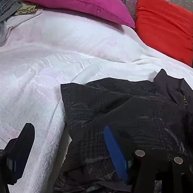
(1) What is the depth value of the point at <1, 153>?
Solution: Around 6.3 centimeters
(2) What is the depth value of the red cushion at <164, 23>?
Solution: Around 60.3 centimeters
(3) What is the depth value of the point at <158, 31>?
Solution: Around 59.9 centimeters
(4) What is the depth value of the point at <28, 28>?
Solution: Around 38.3 centimeters
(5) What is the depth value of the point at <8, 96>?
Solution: Around 22.1 centimeters
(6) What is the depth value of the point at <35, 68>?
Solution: Around 29.1 centimeters
